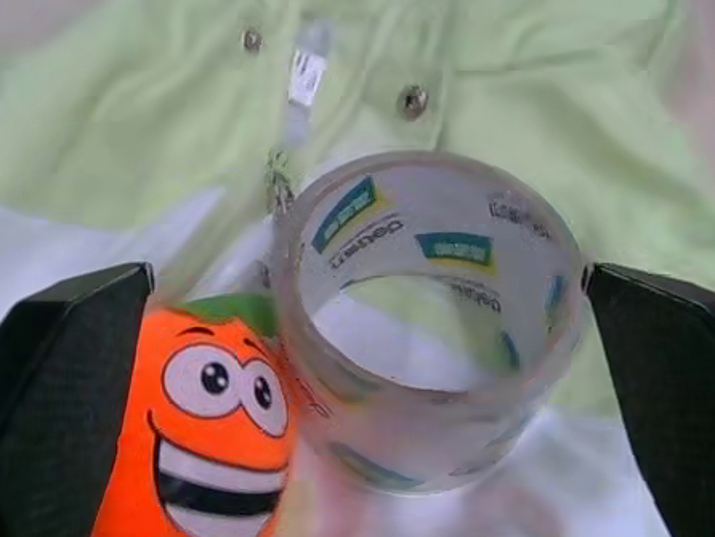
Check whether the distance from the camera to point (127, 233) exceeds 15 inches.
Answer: No
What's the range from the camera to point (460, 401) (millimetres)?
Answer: ~130 millimetres
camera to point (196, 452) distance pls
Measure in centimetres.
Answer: ~12.7 centimetres
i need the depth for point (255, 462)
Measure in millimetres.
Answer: ~135 millimetres
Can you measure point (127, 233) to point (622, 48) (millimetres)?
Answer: ~236 millimetres
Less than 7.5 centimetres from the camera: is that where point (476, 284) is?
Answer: No
